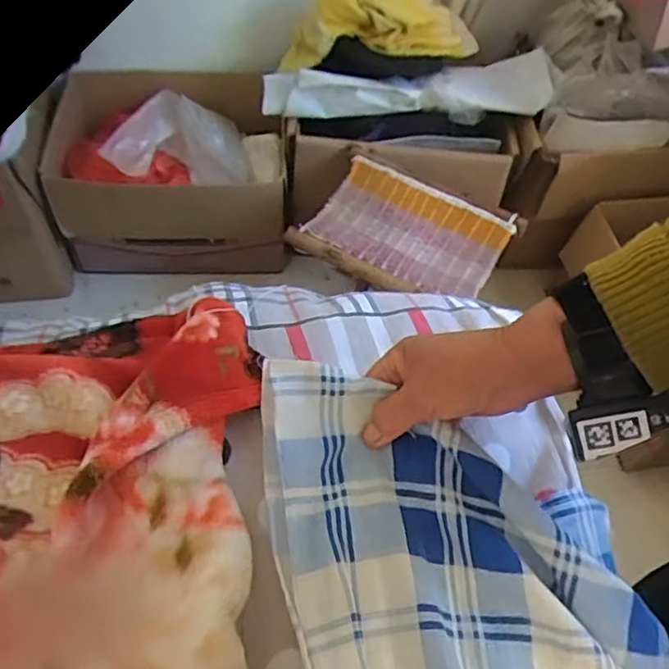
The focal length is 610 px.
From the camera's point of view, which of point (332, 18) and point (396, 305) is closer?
point (396, 305)

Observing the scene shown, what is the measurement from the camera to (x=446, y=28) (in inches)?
42.81

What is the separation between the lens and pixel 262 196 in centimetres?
110.6

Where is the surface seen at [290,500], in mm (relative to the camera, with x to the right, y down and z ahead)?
(-27, 103, 379)

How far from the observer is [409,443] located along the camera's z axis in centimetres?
41.3

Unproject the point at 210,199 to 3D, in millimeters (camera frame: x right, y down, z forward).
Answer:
(-222, -241, 1094)

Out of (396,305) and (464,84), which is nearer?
(396,305)

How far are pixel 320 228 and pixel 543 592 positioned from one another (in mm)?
691

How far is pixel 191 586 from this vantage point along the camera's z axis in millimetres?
319

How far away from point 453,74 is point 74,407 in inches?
37.80

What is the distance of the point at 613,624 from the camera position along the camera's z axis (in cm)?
36.5

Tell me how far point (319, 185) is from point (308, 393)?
30.61 inches

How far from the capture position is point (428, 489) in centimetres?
39.5

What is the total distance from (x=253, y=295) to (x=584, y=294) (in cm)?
27.0

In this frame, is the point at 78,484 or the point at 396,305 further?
the point at 396,305

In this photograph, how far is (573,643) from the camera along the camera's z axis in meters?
0.356

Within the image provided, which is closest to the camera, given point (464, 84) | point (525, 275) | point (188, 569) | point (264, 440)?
point (188, 569)

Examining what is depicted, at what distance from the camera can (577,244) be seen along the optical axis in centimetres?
115.3

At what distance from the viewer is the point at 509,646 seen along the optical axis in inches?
14.27

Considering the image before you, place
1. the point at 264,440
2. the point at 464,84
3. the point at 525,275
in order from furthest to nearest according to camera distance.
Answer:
1. the point at 525,275
2. the point at 464,84
3. the point at 264,440

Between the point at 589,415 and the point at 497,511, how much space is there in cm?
8.8

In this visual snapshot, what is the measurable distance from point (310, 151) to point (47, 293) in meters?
0.610

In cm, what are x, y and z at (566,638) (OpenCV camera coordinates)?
(13.5, 17.7, 35.7)
